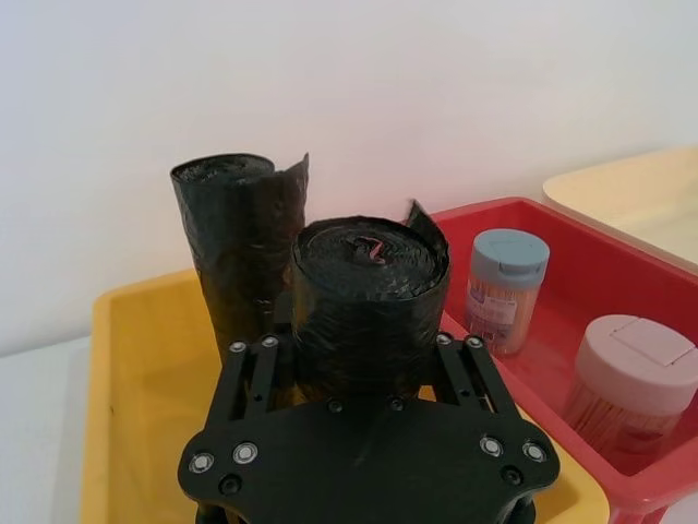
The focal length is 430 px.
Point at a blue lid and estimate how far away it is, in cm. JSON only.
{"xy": [509, 257], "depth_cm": 28.4}
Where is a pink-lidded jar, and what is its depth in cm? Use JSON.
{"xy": [636, 381], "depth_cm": 19.2}
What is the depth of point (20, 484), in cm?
24.6
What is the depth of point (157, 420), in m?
0.279
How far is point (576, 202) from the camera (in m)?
0.427
